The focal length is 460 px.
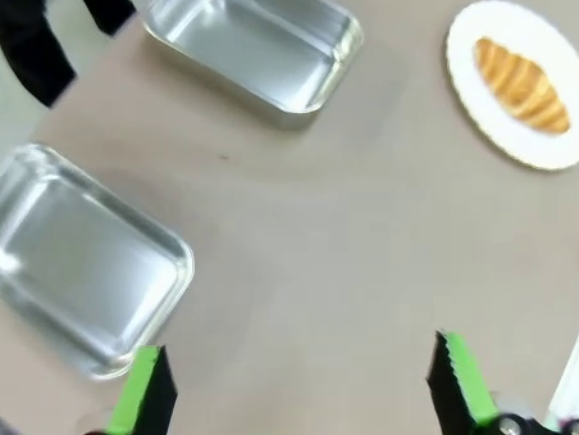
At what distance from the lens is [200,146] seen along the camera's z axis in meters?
0.420

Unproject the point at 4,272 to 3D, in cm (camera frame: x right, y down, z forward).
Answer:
(-25.5, 4.9, 36.1)

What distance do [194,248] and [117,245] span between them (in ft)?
0.224

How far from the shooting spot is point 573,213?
0.474 metres

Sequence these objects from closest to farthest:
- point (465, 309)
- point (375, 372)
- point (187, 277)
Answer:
point (187, 277) < point (375, 372) < point (465, 309)

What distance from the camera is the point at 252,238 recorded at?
0.410m

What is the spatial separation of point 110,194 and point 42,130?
0.421 ft

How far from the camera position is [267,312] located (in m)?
0.397

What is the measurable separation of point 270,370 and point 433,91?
12.99 inches

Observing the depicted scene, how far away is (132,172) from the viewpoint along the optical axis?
405mm

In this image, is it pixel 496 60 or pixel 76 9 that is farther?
pixel 76 9

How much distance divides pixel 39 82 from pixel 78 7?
54.1cm

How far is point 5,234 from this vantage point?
0.363 m

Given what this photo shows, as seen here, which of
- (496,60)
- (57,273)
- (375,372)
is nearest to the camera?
(57,273)

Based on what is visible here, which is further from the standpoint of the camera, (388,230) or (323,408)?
(388,230)

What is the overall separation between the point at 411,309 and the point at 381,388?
78 mm

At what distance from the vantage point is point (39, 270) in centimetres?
37.0

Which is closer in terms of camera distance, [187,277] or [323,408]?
[187,277]

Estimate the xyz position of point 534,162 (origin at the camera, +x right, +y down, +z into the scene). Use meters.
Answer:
(0.272, -0.062, 0.464)

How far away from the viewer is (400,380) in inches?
15.81

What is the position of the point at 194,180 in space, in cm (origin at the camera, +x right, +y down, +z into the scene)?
(-8.6, -3.4, 41.3)

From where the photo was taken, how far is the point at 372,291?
0.416 meters

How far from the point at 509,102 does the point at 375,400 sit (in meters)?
0.346
